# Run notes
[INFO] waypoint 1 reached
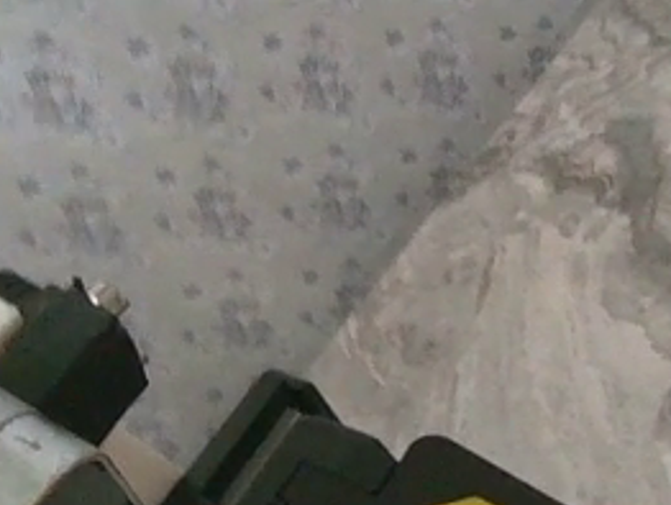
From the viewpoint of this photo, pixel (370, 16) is 710 mm away.
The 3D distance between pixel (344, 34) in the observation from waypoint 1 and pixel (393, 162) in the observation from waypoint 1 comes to 99 mm.
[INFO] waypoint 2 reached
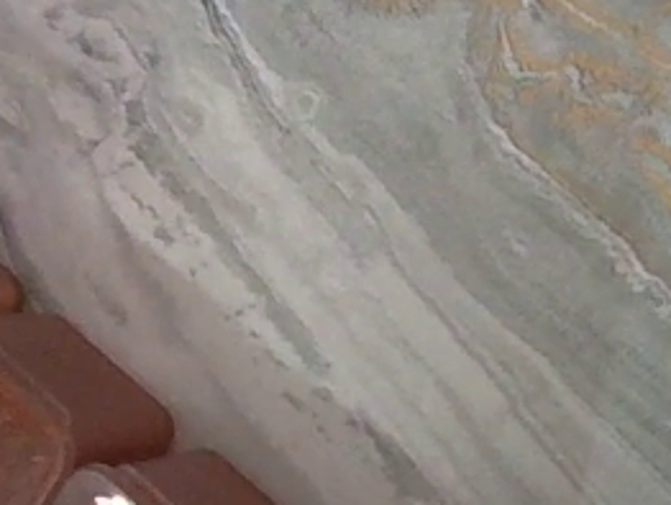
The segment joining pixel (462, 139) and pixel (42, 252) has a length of 61 mm.
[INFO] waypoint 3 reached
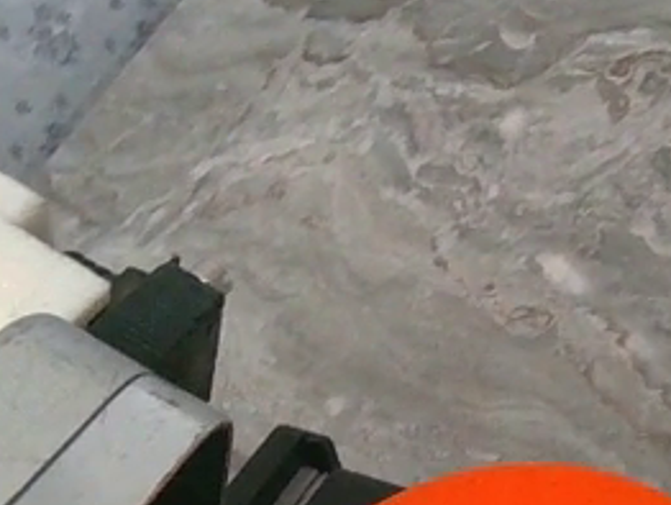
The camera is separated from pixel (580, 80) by 500 mm.
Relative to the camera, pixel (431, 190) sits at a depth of 504 mm.
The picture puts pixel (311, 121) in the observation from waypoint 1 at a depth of 724 mm.
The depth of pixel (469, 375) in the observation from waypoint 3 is 412 mm.
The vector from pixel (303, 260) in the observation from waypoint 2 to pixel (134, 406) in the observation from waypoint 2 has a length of 27 mm.
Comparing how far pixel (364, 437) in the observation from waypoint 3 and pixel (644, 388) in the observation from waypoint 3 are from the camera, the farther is pixel (364, 437) in the observation from waypoint 3.
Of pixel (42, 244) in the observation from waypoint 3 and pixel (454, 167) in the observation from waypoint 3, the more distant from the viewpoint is pixel (454, 167) in the observation from waypoint 3.
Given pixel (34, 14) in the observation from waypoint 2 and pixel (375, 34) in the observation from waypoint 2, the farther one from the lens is pixel (34, 14) in the observation from waypoint 2.
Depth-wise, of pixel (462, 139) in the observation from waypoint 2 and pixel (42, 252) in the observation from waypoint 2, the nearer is pixel (462, 139) in the observation from waypoint 2.
